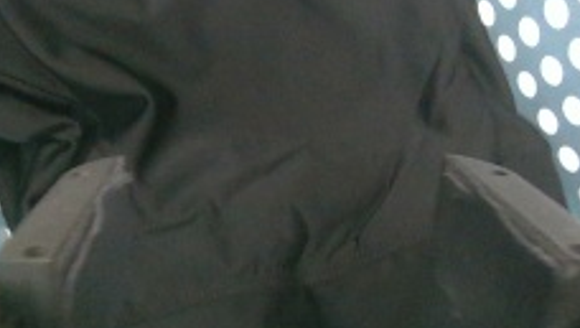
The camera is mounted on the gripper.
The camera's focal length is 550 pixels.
Can you tell how far the black cloth seen at column 250, row 97 is from the camera, in cm? Just the number.

19.7

Estimate the camera's range to the point at column 367, row 232. I need it in cm. Just the number.

20.3

Estimate depth: the point at column 522, row 164. I need it in cm. Just the number.

21.0

